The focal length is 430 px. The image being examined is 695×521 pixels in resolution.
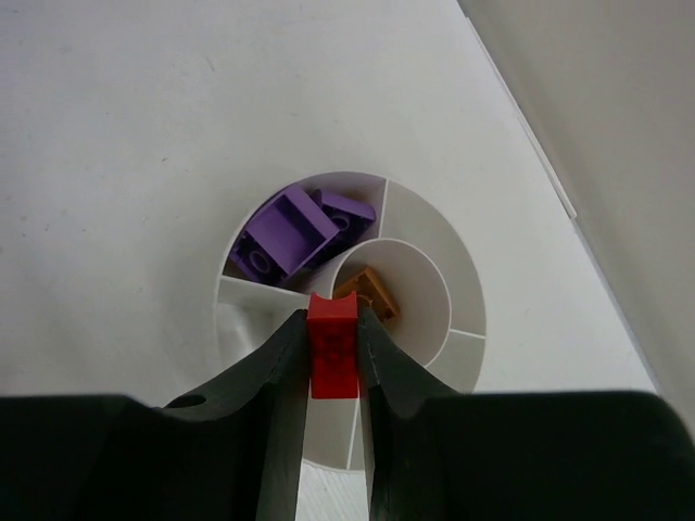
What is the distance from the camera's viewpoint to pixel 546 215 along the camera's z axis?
419 mm

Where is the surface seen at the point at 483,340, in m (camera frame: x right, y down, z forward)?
(0.073, 0.042, 0.235)

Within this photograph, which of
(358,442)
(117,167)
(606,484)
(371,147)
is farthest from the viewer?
(371,147)

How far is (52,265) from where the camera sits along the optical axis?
24.0 cm

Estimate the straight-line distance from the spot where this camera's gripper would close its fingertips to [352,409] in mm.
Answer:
74

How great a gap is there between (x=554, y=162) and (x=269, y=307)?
38.1 cm

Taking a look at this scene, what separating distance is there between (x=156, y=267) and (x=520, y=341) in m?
0.29

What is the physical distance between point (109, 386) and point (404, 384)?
0.22 metres

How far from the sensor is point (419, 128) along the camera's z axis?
0.37 meters

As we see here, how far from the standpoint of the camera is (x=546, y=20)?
15.78 inches

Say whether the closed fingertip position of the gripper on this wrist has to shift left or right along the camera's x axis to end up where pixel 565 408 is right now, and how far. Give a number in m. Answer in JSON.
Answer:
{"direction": "right", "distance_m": 0.022}

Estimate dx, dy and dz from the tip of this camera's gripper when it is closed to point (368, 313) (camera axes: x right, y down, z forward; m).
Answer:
(0.011, -0.003, -0.011)

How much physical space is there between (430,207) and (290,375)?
0.16 meters

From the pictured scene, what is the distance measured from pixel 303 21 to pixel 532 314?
0.32 m

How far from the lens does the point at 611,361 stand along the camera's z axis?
0.41 m

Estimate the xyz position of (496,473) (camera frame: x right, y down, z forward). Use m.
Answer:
(0.011, 0.015, 0.031)

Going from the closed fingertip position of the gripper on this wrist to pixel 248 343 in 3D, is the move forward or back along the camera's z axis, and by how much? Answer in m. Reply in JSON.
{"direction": "forward", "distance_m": 0.059}

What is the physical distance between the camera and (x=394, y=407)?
0.219ft

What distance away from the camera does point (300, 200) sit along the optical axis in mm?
203

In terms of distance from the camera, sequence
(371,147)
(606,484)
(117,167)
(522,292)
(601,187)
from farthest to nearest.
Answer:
(601,187) → (522,292) → (371,147) → (117,167) → (606,484)

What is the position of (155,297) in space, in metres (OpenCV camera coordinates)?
(-0.117, 0.021, 0.259)

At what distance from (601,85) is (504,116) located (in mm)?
86

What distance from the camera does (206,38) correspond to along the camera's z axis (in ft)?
1.01

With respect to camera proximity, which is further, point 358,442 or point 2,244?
point 2,244

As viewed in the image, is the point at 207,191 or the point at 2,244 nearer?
the point at 2,244

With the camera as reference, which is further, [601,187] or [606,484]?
[601,187]

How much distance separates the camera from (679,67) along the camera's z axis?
33.7 centimetres
